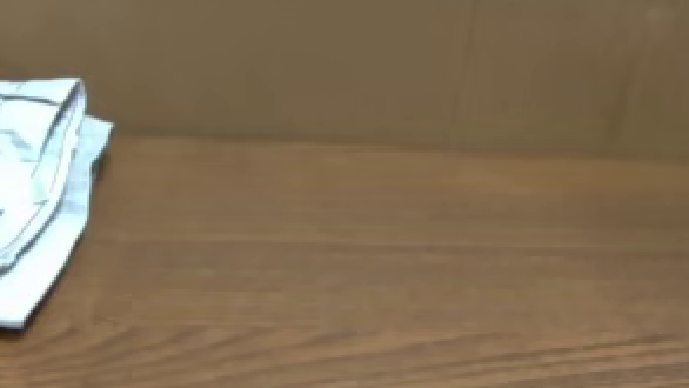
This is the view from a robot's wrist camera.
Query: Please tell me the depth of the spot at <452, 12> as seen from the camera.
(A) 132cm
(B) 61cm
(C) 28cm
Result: (B) 61cm
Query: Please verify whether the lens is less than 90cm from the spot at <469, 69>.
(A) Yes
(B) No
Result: (A) Yes
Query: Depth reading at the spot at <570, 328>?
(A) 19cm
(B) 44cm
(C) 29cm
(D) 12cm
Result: (B) 44cm
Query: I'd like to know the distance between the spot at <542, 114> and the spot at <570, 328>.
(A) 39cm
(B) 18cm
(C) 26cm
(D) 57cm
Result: (C) 26cm
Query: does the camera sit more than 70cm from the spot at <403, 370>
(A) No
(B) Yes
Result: (A) No
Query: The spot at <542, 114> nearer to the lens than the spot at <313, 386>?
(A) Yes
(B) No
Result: (B) No
